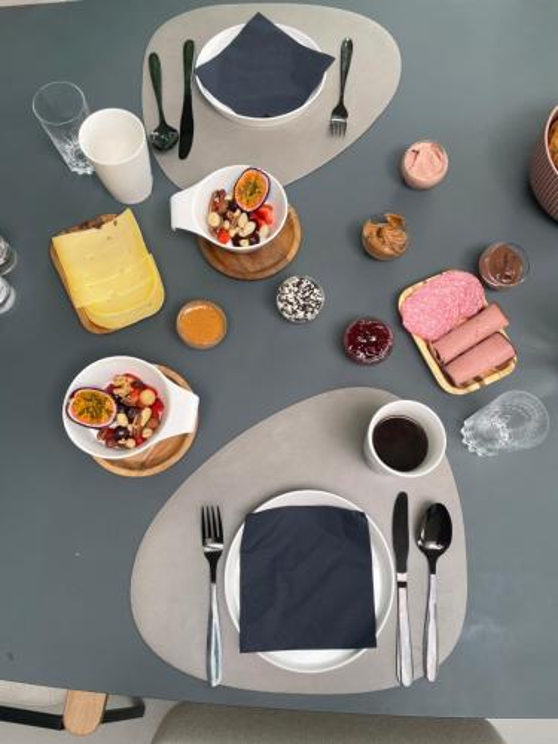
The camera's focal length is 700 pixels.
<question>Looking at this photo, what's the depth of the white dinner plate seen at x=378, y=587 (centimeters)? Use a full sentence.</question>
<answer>The camera sees the white dinner plate seen at x=378, y=587 at a depth of 80.4 cm.</answer>
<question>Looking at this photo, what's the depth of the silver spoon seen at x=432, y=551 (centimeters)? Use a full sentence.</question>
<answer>The camera sees the silver spoon seen at x=432, y=551 at a depth of 80.9 cm.</answer>
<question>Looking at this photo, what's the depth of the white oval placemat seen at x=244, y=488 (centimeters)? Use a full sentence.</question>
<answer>The camera sees the white oval placemat seen at x=244, y=488 at a depth of 83.5 cm.</answer>
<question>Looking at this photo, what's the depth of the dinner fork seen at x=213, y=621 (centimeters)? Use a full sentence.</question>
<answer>The camera sees the dinner fork seen at x=213, y=621 at a depth of 79.0 cm.</answer>
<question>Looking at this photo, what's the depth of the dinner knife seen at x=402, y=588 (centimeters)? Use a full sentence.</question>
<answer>The camera sees the dinner knife seen at x=402, y=588 at a depth of 79.5 cm.</answer>
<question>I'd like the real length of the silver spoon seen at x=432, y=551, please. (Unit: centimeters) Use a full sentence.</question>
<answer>Judging from the image, the silver spoon seen at x=432, y=551 is about 20.4 cm long.</answer>
